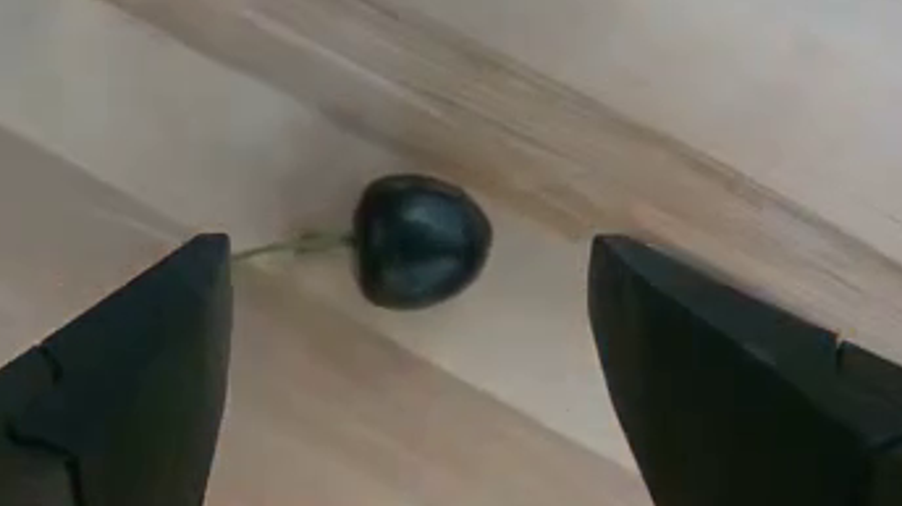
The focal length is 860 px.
* **the stem near (297, 247) L/R:** Left
* **TCP to the stem near (297, 247) along tool axis:** 0.052 m
